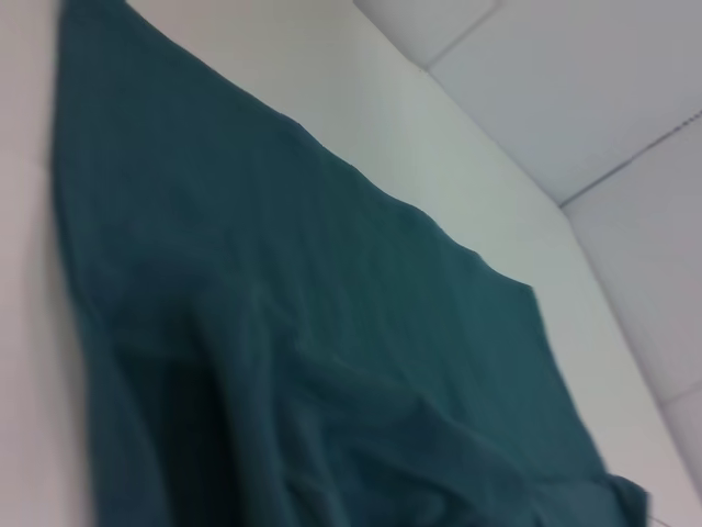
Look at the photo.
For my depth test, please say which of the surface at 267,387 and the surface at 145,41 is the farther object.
the surface at 145,41
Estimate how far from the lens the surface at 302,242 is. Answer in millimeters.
It's roughly 423 mm from the lens.
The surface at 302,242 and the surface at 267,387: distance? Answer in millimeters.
Approximately 126 mm.
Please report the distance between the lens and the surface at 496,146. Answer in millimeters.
1004 mm from the camera.
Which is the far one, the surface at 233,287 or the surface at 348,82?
The more distant is the surface at 348,82.
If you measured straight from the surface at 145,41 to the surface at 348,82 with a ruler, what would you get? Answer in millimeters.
Approximately 286 mm.
